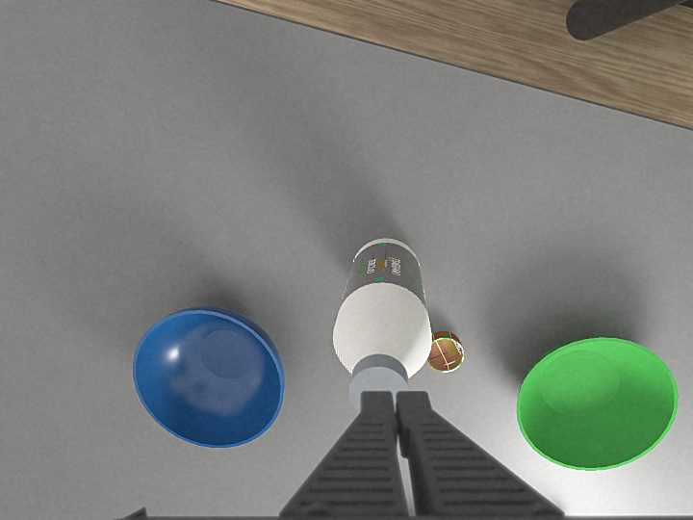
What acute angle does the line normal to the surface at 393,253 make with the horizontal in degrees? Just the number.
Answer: 0
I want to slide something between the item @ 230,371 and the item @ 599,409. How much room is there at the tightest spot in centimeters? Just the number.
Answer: 19.9
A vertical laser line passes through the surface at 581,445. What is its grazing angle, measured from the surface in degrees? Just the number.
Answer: 35
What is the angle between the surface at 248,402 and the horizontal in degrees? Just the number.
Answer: 48
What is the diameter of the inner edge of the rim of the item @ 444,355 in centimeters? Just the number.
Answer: 3.2
